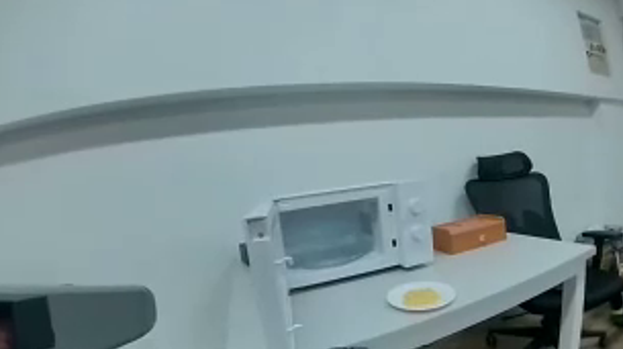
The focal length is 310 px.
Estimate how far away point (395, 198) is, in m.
0.856
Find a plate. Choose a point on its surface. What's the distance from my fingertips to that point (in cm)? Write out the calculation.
Where the fingertips would meet: pixel (333, 337), depth ≈ 10.7 cm
Plate: pixel (421, 296), depth ≈ 66.7 cm
Ahead = object depth - fingertip depth = 66.7 - 10.7 = 56.0 cm
Right of the fingertips ≈ 16.3 cm
Down from the fingertips ≈ 18.2 cm
Total distance = √(ahead² + right² + down²) = √(56.0² + 16.3² + 18.2²) = 61.1 cm
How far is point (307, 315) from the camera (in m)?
0.658
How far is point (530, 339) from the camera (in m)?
1.529
